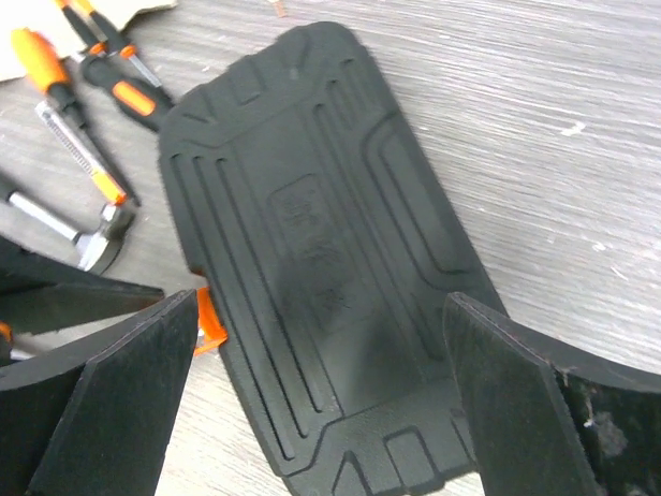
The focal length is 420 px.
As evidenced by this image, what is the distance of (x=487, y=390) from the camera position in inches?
4.32

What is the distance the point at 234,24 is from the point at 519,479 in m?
0.338

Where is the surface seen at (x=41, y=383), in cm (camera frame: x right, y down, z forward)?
(-4.8, 2.3, 6.9)

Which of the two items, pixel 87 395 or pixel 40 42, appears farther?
pixel 40 42

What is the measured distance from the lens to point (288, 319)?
0.691 ft

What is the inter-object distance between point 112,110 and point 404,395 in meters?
0.312

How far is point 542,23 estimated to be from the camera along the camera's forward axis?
10.49 inches

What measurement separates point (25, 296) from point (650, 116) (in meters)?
0.346

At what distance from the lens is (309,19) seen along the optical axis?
0.305 metres

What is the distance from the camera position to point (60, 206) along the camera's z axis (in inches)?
13.28

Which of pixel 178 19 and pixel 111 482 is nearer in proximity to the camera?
pixel 111 482

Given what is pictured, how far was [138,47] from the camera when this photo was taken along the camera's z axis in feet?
1.107

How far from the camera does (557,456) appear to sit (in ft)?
0.254

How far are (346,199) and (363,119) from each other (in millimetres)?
43

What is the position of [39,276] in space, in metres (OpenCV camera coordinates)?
(-0.129, 0.013, 0.183)

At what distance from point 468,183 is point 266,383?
170 millimetres

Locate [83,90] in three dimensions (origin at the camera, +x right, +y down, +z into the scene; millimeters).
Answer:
(-206, -131, 346)

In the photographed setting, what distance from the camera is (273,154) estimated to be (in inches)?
8.82

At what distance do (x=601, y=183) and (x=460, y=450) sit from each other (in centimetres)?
17.5

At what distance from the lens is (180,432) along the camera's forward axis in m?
0.291

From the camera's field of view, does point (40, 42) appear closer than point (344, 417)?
No

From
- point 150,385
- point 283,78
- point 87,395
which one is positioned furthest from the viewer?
point 283,78

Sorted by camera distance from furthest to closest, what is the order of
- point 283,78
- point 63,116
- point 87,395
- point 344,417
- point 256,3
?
point 63,116 > point 256,3 > point 283,78 > point 344,417 > point 87,395
